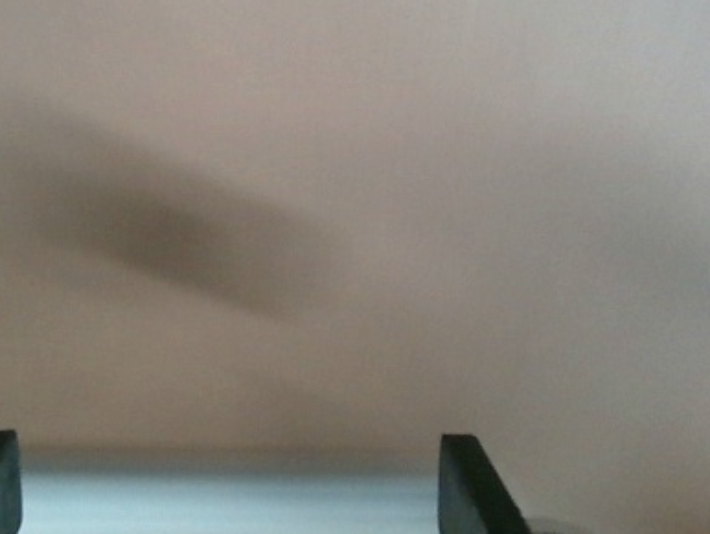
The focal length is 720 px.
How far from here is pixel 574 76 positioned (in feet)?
0.690

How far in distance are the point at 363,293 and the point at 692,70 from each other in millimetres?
118

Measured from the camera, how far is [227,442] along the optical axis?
252 mm

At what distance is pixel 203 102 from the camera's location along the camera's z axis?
0.196 meters

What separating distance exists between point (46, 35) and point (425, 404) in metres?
0.171

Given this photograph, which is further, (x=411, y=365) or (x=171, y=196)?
(x=411, y=365)

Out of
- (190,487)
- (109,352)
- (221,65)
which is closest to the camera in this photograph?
(221,65)

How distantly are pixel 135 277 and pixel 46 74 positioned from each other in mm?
67

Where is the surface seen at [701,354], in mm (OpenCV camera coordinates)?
(119, 30, 265)

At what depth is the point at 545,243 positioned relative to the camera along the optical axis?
235mm

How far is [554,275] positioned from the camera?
9.46 inches

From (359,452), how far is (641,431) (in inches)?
4.06

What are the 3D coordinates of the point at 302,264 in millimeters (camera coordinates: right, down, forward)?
(-17, -1, 225)

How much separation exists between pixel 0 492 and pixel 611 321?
0.639ft

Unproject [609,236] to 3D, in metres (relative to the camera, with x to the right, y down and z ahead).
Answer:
(0.080, -0.010, 0.237)

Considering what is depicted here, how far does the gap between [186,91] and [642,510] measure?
0.773ft

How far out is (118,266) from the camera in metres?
0.215

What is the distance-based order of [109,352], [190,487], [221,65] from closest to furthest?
[221,65]
[109,352]
[190,487]

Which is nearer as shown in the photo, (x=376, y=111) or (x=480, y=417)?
(x=376, y=111)

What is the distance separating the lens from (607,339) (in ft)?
0.839

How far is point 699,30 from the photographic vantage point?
0.689 ft

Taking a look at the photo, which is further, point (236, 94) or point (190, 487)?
point (190, 487)

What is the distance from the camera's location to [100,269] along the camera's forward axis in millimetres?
215
